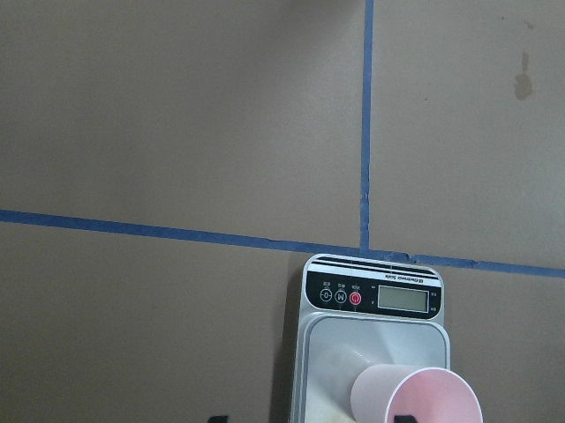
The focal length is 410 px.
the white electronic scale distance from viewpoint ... 37.9 cm.
